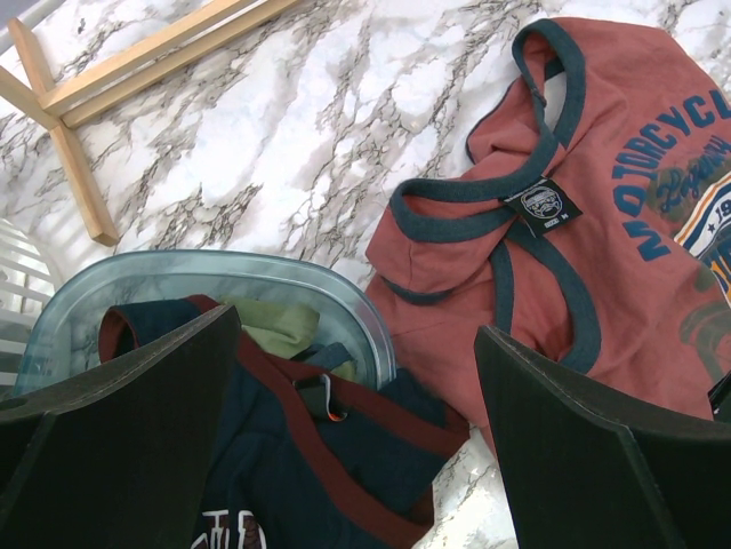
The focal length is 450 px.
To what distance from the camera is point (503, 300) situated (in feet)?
1.007

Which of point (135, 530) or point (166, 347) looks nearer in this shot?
point (135, 530)

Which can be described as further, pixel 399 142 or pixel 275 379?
pixel 399 142

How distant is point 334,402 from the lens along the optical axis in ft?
0.914

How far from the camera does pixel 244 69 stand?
43.7 cm

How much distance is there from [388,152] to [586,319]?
0.217 m

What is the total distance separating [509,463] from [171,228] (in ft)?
1.220

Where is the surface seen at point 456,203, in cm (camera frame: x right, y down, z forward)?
(5.9, -5.2, 30.0)

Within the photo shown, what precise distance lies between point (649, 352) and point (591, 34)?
259 millimetres

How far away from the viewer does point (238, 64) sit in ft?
1.441

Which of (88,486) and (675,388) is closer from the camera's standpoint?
(88,486)

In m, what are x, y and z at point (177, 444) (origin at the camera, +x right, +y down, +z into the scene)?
(-0.047, 0.040, 0.108)

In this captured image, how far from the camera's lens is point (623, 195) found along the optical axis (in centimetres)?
28.6

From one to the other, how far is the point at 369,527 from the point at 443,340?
0.406 feet

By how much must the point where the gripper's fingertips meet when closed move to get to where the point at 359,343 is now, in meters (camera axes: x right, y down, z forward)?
(0.000, 0.024, 0.152)

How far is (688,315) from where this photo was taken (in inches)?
11.72

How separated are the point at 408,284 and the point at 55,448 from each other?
0.254 metres

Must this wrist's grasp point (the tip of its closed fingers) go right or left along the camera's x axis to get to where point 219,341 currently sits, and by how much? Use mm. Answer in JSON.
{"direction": "left", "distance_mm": 40}

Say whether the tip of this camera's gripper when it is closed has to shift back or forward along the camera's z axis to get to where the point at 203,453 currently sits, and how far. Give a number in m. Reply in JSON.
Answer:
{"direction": "back", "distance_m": 0.024}

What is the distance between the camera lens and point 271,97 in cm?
42.6

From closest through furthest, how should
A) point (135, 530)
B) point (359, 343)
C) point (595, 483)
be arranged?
point (595, 483), point (135, 530), point (359, 343)

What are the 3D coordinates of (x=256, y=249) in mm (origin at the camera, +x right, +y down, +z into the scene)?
(-98, -26, 390)

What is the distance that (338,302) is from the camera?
29.3cm

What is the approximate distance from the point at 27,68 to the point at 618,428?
57.2cm

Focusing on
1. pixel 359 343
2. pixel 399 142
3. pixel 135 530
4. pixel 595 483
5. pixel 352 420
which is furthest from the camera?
pixel 399 142

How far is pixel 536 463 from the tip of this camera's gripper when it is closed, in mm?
72

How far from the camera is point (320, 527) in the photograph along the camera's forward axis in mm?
253
